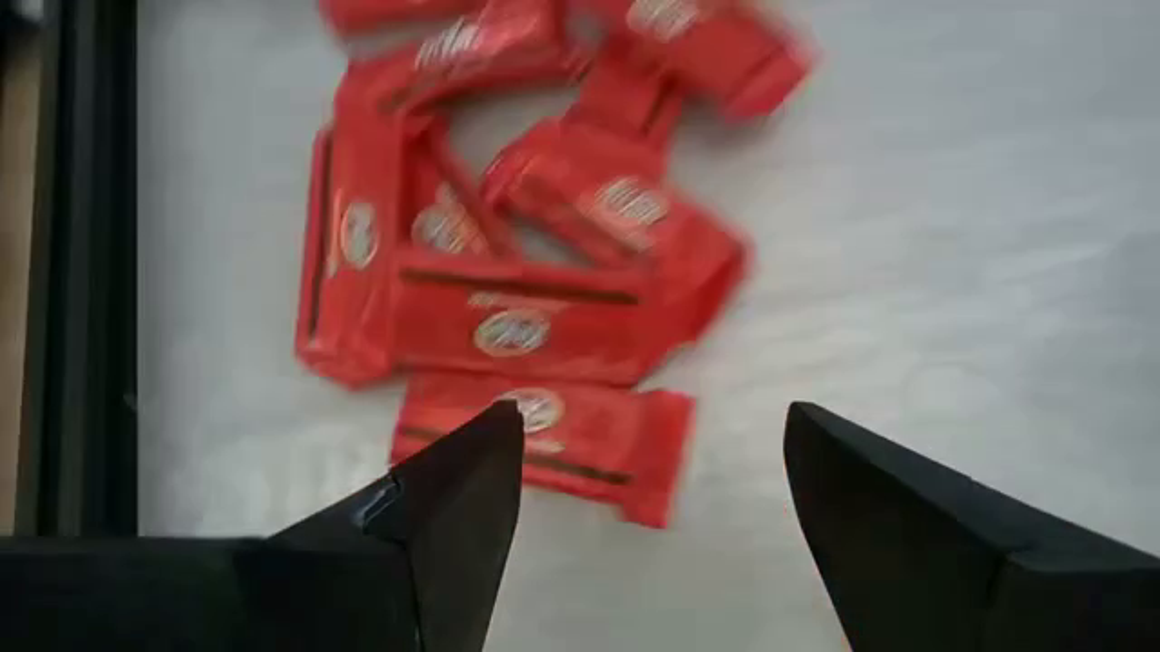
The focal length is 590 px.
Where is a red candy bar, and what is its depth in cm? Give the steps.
Location: (606, 433)
Edges: (407, 398), (680, 463)
Span in the image = √((680 - 407)² + (463 - 398)²) = 281 px
Actual span ≈ 8.1 cm
Distance from the camera = focal length · actual span / span in the image = 590 · 8.1 / 281 = 17.0 cm
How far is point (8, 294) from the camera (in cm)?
19.4
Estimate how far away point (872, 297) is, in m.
0.178
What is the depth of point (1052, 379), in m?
0.168
